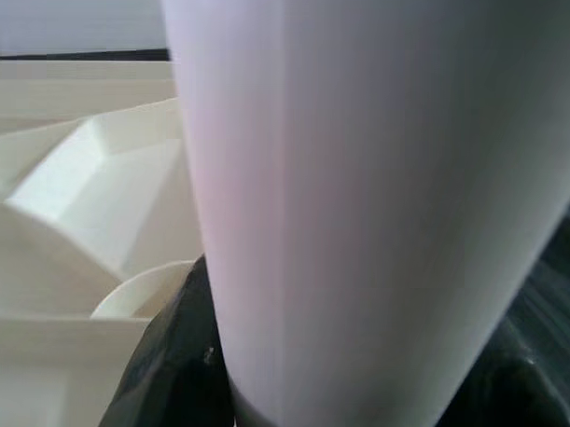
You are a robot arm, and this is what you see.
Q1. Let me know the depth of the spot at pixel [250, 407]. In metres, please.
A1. Approx. 0.063 metres

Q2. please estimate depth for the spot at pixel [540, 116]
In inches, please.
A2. Approx. 1.6 inches

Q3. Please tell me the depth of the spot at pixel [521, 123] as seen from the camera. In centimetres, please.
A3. Approx. 4.2 centimetres

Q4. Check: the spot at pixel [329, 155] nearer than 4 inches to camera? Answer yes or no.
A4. Yes

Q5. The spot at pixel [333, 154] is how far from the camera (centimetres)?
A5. Approx. 4.5 centimetres

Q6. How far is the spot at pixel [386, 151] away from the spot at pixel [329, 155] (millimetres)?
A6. Approx. 7 millimetres

